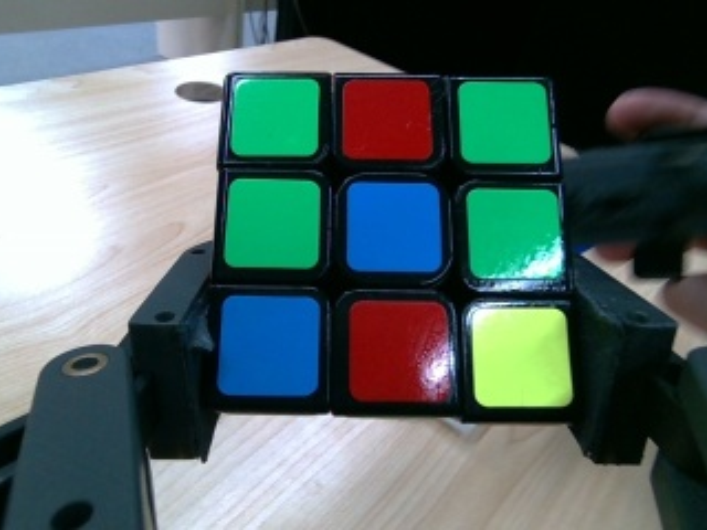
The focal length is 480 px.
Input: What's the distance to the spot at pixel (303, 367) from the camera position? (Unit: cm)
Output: 7.6 centimeters
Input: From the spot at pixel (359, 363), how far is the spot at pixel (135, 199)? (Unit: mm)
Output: 279 millimeters
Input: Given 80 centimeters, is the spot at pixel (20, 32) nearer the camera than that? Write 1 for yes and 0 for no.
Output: 0
